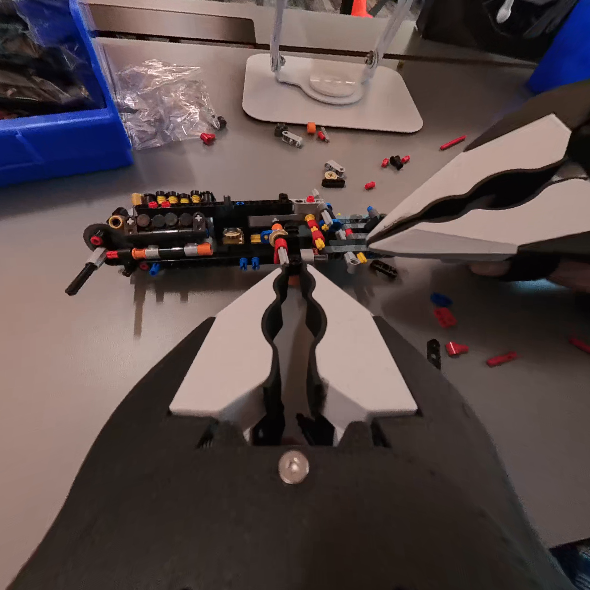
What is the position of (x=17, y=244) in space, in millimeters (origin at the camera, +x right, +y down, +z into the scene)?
(-207, -38, 185)

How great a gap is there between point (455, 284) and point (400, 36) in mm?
525

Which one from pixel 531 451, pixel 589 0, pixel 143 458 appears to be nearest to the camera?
pixel 143 458

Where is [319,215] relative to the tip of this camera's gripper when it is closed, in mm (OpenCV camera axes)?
(17, -38, 16)

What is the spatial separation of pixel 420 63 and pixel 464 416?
0.559 metres

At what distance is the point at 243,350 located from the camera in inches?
3.17

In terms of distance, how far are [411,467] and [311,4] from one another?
4.008m

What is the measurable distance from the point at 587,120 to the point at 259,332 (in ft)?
0.583

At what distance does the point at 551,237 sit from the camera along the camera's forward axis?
107 mm

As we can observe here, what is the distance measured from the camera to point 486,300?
20.3 cm

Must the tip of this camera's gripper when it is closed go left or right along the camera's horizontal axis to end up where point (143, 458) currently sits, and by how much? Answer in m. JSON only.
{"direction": "left", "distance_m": 0.033}

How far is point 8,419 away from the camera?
0.136m

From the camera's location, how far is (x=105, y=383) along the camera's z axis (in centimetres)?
14.9

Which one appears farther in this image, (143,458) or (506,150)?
(506,150)

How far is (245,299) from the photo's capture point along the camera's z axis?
0.343 feet

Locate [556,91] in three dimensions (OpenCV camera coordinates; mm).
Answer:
(128, -100, 121)

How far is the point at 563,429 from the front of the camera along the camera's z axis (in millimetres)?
162

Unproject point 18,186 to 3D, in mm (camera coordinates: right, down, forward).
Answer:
(-234, -92, 209)

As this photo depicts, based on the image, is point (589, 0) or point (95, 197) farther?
point (589, 0)

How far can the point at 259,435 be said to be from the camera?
0.144 metres

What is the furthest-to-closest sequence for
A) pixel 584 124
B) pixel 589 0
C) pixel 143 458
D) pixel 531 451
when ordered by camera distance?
pixel 589 0
pixel 531 451
pixel 584 124
pixel 143 458

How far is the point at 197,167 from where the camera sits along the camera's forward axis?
242 millimetres

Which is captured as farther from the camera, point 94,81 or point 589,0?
point 589,0

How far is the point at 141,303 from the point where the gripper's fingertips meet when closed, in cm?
11.2

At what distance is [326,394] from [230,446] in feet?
0.092

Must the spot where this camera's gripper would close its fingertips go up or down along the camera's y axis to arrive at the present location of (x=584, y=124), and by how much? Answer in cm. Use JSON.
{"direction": "up", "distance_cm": 6.4}

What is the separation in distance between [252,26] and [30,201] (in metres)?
0.442
